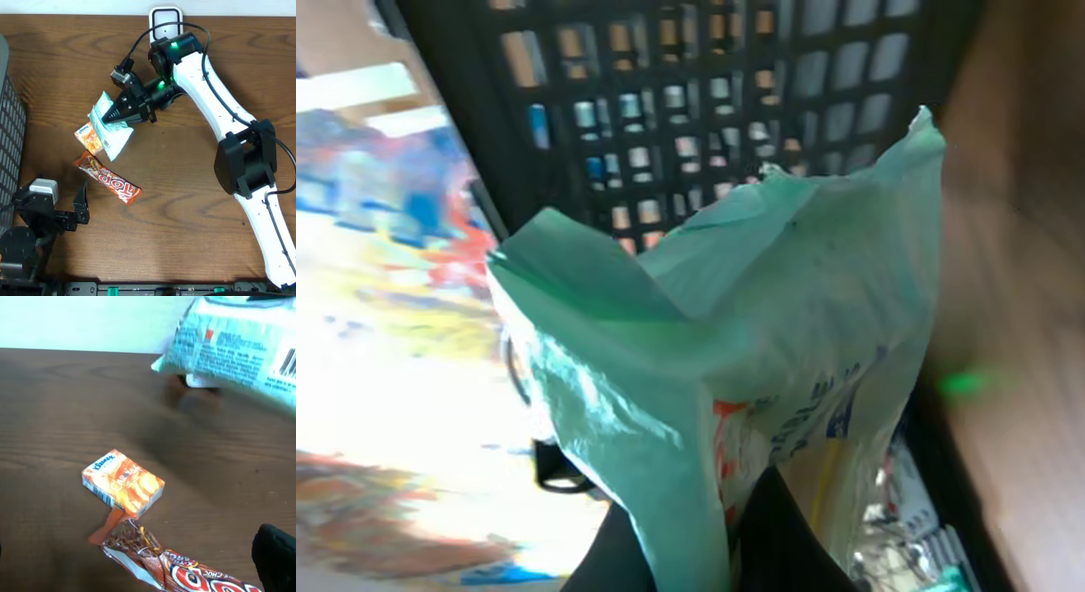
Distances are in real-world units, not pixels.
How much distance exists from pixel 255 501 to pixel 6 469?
0.966ft

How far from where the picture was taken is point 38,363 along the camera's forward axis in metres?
0.508

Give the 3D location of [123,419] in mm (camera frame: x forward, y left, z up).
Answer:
(407, 38, 37)

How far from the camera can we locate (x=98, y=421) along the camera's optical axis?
0.393 m

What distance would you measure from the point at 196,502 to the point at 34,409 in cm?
27.0

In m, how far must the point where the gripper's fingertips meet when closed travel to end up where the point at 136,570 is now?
0.151

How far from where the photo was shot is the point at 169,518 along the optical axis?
0.285 meters

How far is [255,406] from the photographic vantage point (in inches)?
19.61

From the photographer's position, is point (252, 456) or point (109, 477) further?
point (252, 456)

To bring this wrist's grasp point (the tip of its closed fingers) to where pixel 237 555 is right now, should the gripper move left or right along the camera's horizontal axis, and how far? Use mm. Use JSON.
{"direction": "right", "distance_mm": 96}

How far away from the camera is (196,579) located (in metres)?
0.216

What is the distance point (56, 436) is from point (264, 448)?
300 millimetres

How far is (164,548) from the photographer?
23.5cm

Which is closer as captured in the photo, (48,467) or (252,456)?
(48,467)

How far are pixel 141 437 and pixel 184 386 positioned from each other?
7.33 inches

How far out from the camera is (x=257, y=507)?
31.8cm

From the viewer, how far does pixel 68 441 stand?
0.353 m

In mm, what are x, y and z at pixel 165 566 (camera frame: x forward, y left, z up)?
(218, -14, -99)

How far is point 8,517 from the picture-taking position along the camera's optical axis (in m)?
0.255

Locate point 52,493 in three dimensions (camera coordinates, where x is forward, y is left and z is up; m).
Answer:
(0.284, 0.105, -0.055)

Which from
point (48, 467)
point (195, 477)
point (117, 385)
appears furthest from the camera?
point (117, 385)

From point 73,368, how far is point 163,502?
342 millimetres

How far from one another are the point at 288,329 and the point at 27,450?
0.297 meters

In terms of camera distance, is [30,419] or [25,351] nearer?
[30,419]

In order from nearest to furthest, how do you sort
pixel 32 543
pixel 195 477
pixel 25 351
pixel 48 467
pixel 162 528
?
pixel 32 543 → pixel 162 528 → pixel 48 467 → pixel 195 477 → pixel 25 351

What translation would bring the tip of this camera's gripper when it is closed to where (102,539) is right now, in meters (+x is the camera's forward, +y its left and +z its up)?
(0.152, 0.034, -0.056)

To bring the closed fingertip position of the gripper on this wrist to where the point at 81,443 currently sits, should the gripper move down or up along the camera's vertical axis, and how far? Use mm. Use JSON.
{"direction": "up", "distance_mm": 35}
